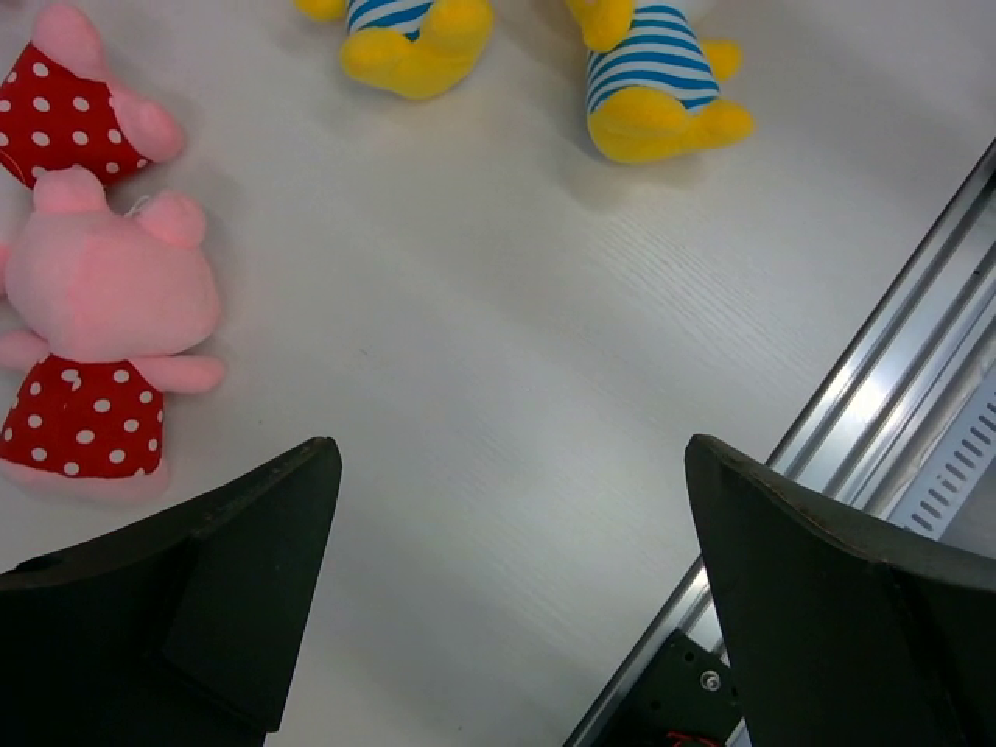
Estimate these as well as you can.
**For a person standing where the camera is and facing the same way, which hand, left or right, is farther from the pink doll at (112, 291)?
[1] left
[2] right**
2

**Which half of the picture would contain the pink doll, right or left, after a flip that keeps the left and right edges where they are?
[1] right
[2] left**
2

